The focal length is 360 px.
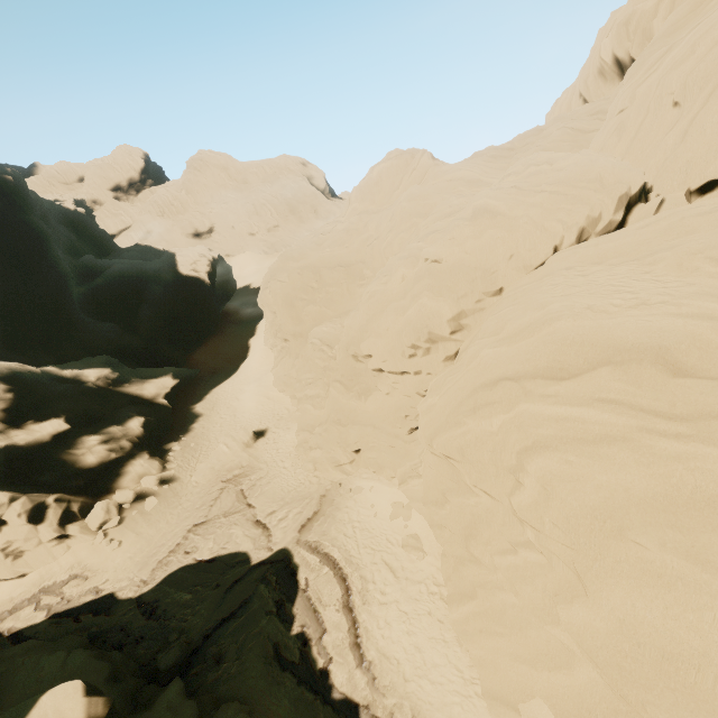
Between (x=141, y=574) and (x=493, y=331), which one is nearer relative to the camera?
(x=493, y=331)

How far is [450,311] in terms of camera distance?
14711mm

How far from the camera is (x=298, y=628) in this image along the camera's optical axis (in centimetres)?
1393

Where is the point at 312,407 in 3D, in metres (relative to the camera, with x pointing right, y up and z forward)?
(-3.26, -3.42, 25.12)

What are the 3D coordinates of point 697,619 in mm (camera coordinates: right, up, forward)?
(5708, -4402, 6059)

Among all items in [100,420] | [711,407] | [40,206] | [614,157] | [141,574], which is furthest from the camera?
[40,206]

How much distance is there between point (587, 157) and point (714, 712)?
1641cm

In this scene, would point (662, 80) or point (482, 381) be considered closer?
point (482, 381)

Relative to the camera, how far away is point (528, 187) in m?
14.4

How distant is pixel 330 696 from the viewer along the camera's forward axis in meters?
11.9

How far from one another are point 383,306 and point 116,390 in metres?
25.1

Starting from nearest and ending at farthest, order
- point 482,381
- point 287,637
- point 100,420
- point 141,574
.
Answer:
point 482,381
point 287,637
point 141,574
point 100,420

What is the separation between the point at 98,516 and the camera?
2027cm

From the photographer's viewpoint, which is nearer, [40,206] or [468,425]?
[468,425]

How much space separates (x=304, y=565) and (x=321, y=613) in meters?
2.26

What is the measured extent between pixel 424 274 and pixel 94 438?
941 inches

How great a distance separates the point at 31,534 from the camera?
18.9 metres

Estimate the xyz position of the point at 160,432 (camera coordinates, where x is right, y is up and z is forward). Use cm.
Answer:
(-1612, -598, 2922)

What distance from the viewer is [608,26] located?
25234 millimetres

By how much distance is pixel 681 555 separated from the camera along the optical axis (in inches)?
243

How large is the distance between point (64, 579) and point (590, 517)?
2435 cm

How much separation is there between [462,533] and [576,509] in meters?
5.39

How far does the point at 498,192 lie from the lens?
14.7 metres
